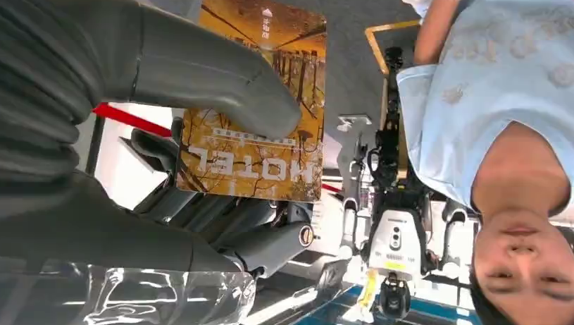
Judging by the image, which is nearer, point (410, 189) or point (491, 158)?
point (491, 158)

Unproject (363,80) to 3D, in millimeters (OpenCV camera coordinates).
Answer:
(622, -673, 2493)

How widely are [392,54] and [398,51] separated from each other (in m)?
0.037

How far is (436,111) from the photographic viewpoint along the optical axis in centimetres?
65.3

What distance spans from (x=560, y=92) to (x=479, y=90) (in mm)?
128

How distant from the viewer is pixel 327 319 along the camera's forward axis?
13.024ft

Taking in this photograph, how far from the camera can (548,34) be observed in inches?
22.68

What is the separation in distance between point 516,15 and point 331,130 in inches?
124.25

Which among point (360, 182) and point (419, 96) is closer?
point (419, 96)

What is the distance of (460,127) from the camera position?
24.71 inches

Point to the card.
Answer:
(256, 158)

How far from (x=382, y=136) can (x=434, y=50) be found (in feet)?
4.294

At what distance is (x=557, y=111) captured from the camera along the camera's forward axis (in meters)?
0.552

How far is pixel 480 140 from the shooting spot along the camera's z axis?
60.3 centimetres

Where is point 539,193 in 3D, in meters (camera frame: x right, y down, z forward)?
(0.464, 0.057, 0.551)

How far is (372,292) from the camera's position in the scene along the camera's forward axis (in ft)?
5.580

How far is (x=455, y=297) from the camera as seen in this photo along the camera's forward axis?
4891 millimetres

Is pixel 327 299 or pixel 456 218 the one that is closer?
pixel 456 218
